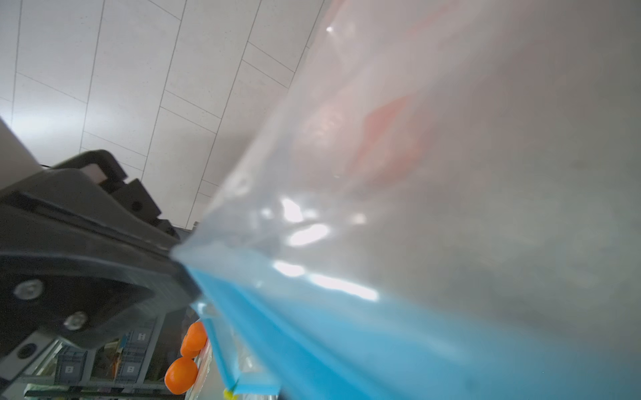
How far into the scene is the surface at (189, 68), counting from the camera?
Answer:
~52 cm
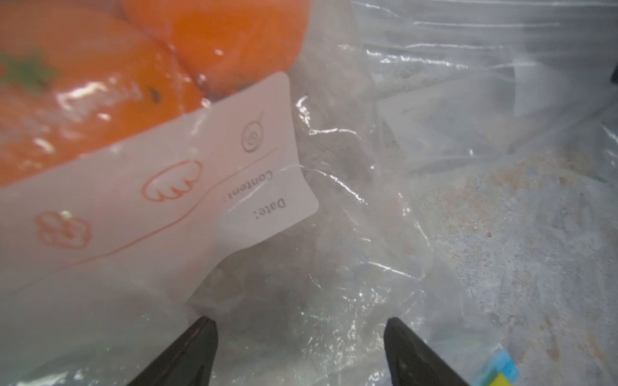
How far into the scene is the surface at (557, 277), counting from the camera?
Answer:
~16 cm
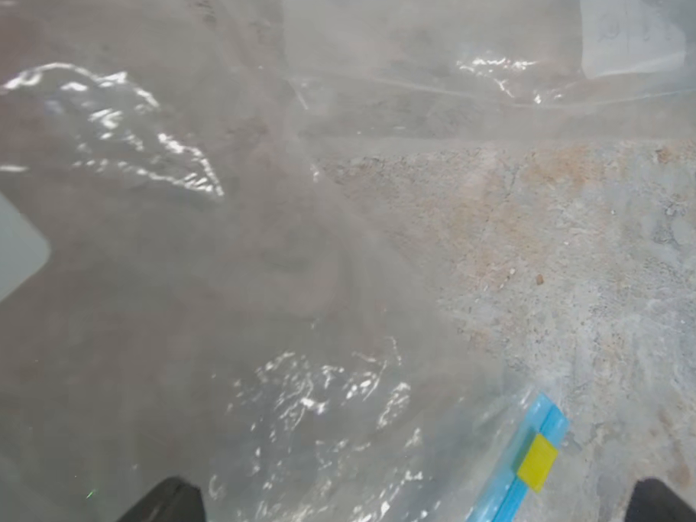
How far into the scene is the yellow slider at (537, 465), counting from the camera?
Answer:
~17 cm
